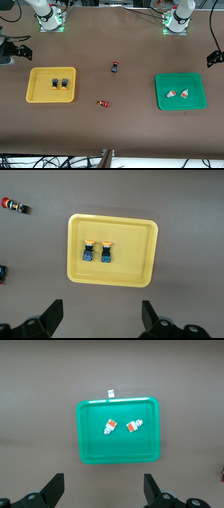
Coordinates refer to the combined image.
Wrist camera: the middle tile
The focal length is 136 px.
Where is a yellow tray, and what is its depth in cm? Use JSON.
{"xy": [112, 218], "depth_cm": 50.2}
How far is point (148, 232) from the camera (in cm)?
53.0
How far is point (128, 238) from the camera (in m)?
0.535
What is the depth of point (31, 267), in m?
0.556
